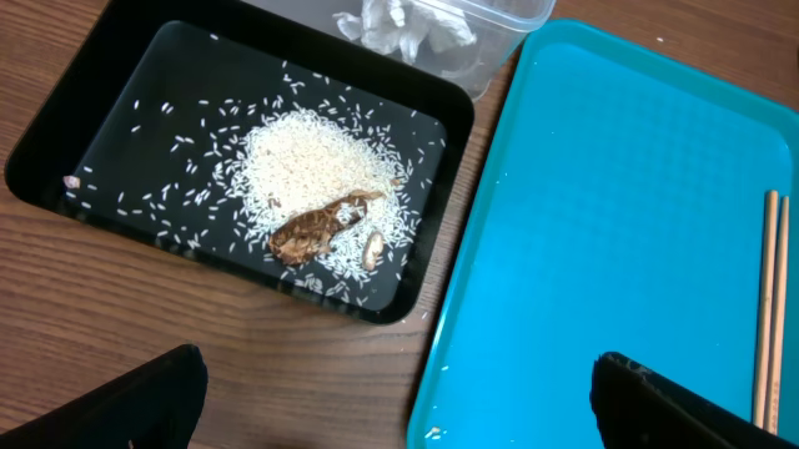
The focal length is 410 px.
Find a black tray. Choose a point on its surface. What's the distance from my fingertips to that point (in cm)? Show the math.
Where the fingertips would meet: at (397, 368), depth ~ 9.5 cm
Black tray: at (179, 51), depth ~ 31.6 cm
Forward = object depth - fingertip depth = 31.6 - 9.5 = 22.1 cm
Right of the fingertips ~ -17.4 cm
Down from the fingertips ~ -17.0 cm
Total distance = sqrt(forward**2 + right**2 + down**2) = sqrt(22.1**2 + (-17.4)**2 + (-17.0)**2) = 32.9 cm
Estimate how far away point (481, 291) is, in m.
0.312
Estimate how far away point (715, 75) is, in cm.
39.8
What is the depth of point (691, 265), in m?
0.345
